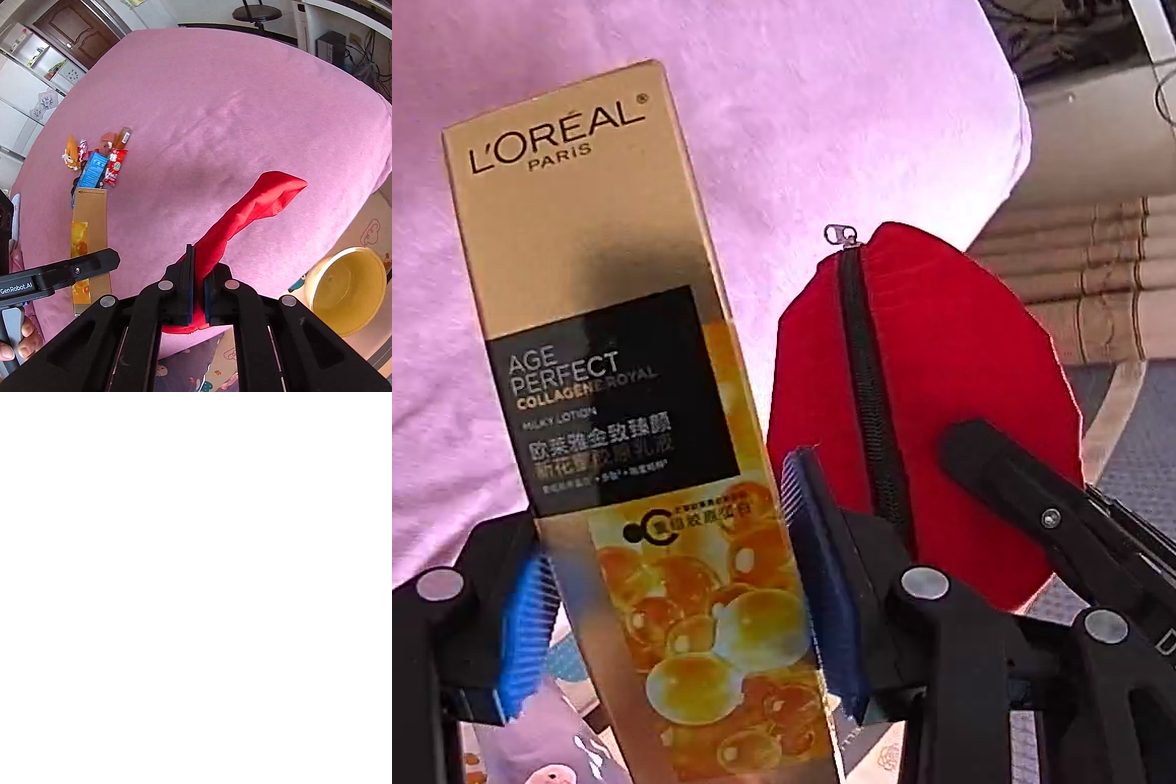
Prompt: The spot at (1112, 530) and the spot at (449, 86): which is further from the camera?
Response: My answer is the spot at (449, 86).

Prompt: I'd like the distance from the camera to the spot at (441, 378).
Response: Looks like 24.4 centimeters.

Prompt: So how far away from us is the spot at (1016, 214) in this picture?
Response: That's 113.4 centimeters.

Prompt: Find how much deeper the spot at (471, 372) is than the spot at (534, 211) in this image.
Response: 17.5 centimeters behind.

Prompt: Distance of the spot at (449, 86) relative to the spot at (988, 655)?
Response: About 29.5 centimeters apart.

